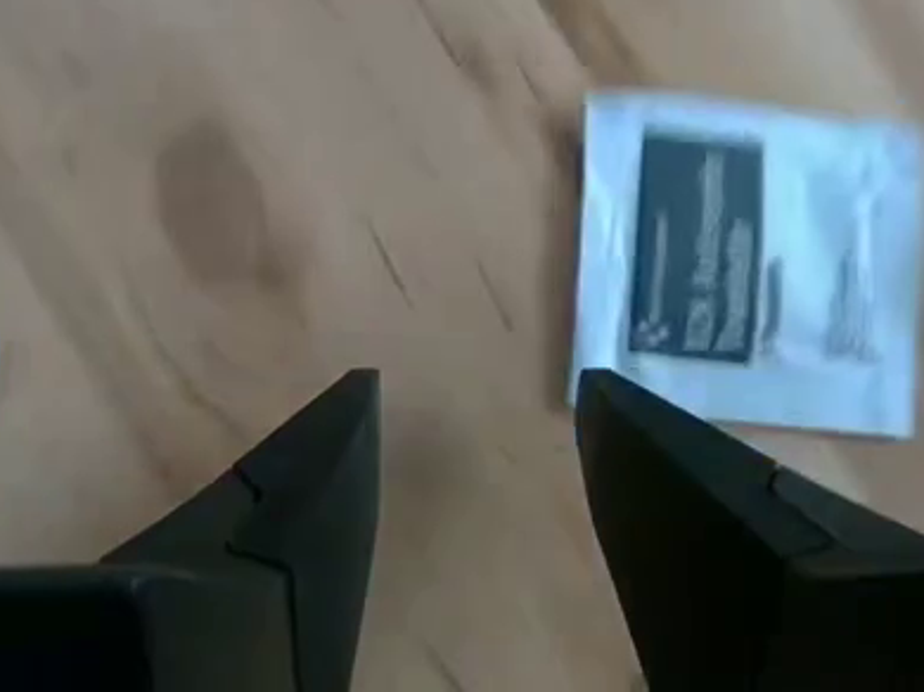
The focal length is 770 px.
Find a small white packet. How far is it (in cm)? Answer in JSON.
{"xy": [752, 204], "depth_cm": 12.8}
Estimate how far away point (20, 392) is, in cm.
11.9
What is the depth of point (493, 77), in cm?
12.9
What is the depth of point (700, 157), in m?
0.128
